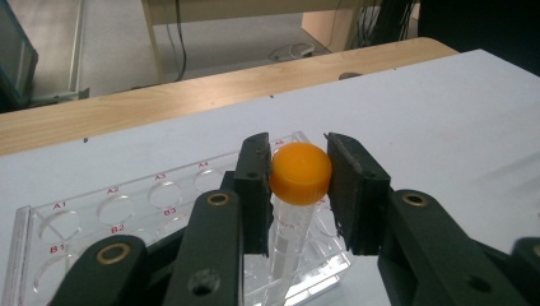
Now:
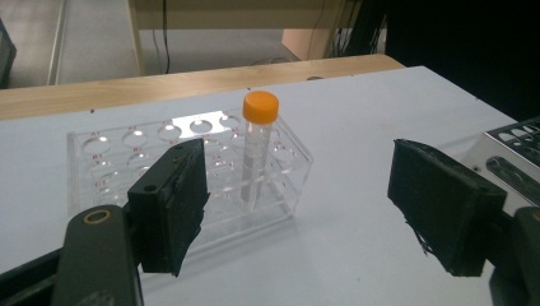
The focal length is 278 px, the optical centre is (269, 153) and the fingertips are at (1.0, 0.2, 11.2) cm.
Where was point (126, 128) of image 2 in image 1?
[105, 190]
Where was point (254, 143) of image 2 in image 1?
[289, 225]
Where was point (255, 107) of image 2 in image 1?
[292, 183]
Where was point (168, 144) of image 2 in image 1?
[163, 216]
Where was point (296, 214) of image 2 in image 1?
[344, 281]
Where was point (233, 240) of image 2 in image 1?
out of view
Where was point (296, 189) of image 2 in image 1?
[346, 260]
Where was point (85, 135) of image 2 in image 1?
[48, 208]
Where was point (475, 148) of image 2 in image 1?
out of view
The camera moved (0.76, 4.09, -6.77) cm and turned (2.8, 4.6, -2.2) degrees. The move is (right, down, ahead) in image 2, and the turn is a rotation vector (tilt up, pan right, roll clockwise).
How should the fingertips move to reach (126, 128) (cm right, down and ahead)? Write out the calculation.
Same point in image 1: (105, 190)
Lens distortion: small
With the camera's turn undone = (105, 190) rotated by (-2.8, -4.6, 2.2) degrees = (70, 199)
Parallax in y = 199 − 128 = 71 px
Pixels from centre = 199 − 153 = 46 px
Depth = (focal length × move down − pixels from centre × move ahead) / parallax = (278 × 4.09 − 46 × (-6.77)) / 71 = (1137.02 − (-311.42)) / 71 = 1448.44 / 71 = 20.4 cm
Right of the camera = (x − centre x) × depth / focal length = (126 − 269) × 20.4 / 278 = -10.5 cm
Down from the camera = (y − centre y) × depth / focal length = (128 − 153) × 20.4 / 278 = -1.8 cm
From the fingertips = (right, down, depth) − fingertips = (-10.5, -1.8, 20.4) − (1.0, 0.2, 11.2) = (-11.5, -2.0, 9.2) cm
If I closed now, would that point be between the fingertips? no
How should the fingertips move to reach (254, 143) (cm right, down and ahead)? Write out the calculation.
Same point in image 1: (289, 225)
Lens distortion: small
With the camera's turn undone = (289, 225) rotated by (-2.8, -4.6, 2.2) degrees = (264, 240)
Parallax in y = 240 − 143 = 97 px
Pixels from centre = 240 − 153 = 87 px
Depth = (focal length × move down − pixels from centre × move ahead) / parallax = (278 × 4.09 − 87 × (-6.77)) / 97 = (1137.02 − (-588.99)) / 97 = 1726.01 / 97 = 17.8 cm
Right of the camera = (x − centre x) × depth / focal length = (254 − 269) × 17.8 / 278 = -1.0 cm
Down from the camera = (y − centre y) × depth / focal length = (143 − 153) × 17.8 / 278 = -0.6 cm
From the fingertips = (right, down, depth) − fingertips = (-1.0, -0.6, 17.8) − (1.0, 0.2, 11.2) = (-2.0, -0.8, 6.6) cm
If I closed now, would that point be between the fingertips? no
